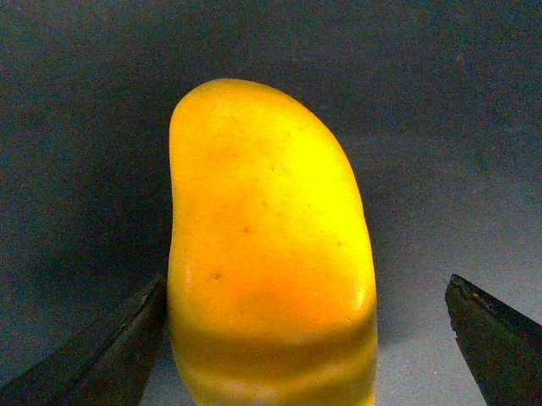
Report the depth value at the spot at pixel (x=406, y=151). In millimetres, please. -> Approximately 146 mm.
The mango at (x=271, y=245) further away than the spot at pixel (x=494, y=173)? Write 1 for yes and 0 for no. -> 0
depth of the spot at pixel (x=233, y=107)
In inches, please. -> That's 3 in.
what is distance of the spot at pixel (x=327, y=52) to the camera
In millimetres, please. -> The camera is 149 mm from the spot at pixel (x=327, y=52).
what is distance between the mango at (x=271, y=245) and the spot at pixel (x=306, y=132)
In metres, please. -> Best guess: 0.03 m.
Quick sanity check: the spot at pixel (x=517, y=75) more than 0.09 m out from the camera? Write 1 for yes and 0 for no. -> 1
